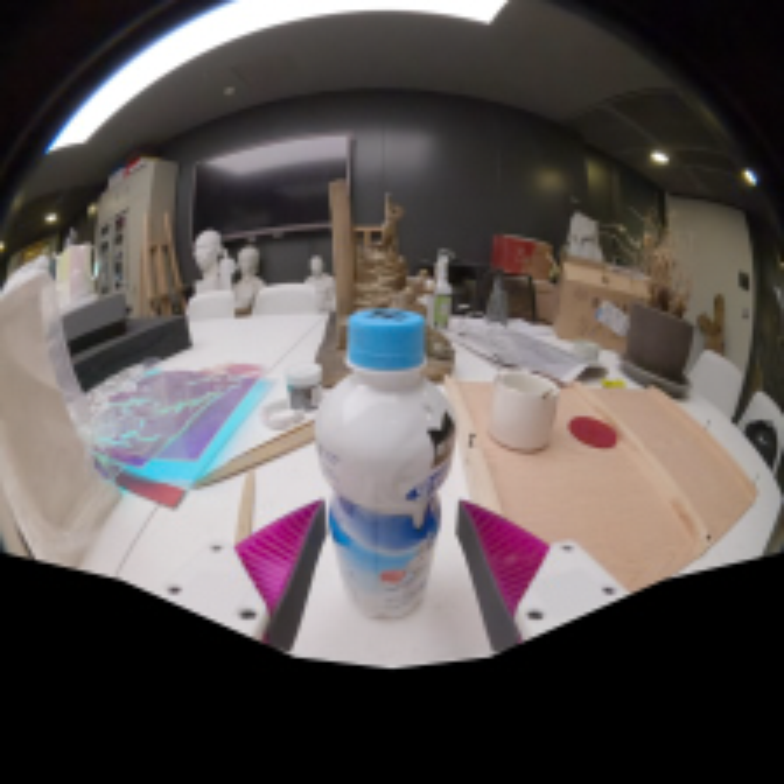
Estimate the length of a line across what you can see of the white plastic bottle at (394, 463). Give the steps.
Real size: about 4.8 cm
Opposite edges: (320, 463), (449, 463)
Size in pixels = 449 - 320 = 129 px
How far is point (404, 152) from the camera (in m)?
1.978
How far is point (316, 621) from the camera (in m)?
0.170
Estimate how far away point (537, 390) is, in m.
0.401
